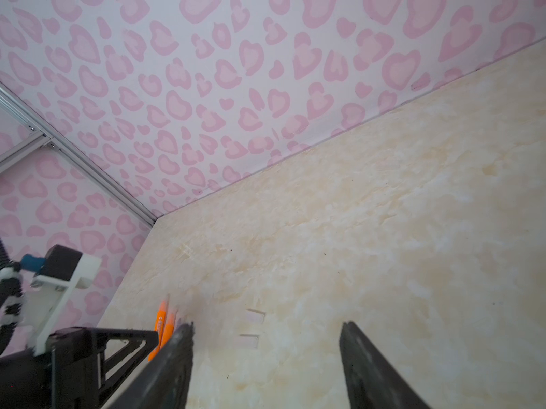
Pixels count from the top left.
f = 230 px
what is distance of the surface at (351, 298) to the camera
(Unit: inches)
I'd say 11.9 inches.
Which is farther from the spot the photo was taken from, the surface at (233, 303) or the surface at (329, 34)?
I'd go with the surface at (329, 34).
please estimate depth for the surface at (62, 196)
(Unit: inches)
The camera is 26.1 inches from the surface at (62, 196).
